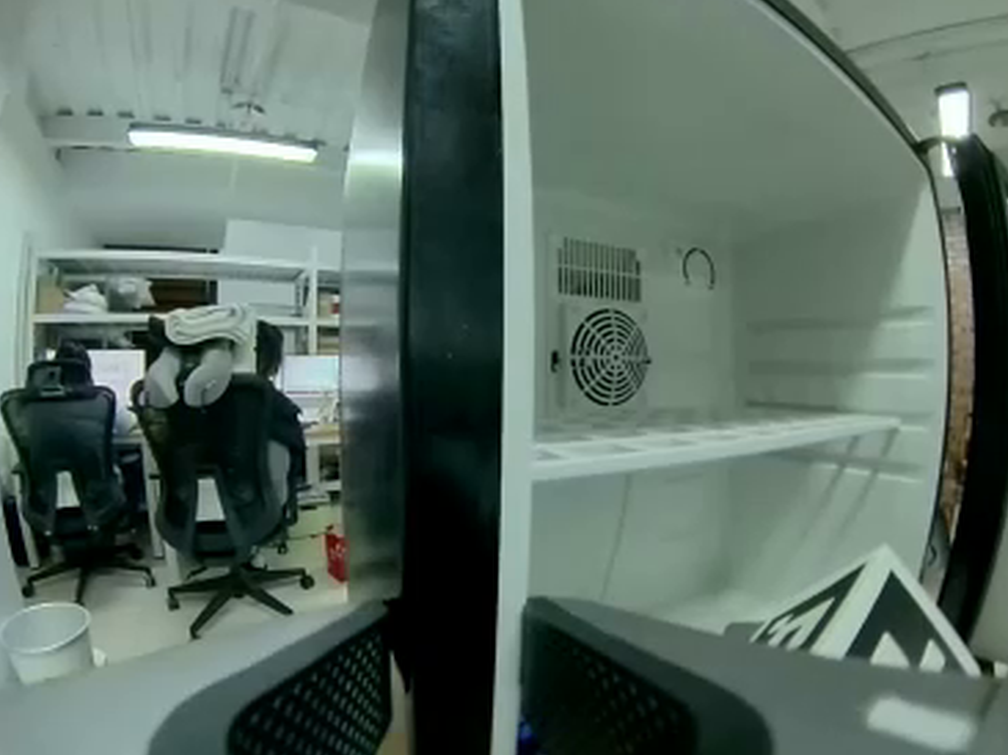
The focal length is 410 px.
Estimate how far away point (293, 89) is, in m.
2.300
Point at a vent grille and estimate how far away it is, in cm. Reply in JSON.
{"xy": [593, 271], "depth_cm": 33.5}
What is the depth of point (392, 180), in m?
0.092
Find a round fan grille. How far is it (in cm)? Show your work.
Position in the image: (612, 359)
Edges: (610, 309), (610, 403)
Span in the image = 403 - 309 = 94 px
True span ~ 7.8 cm
Depth = focal length * true span / span in the image = 410 * 7.8 / 94 = 34.0 cm
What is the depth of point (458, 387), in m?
0.085
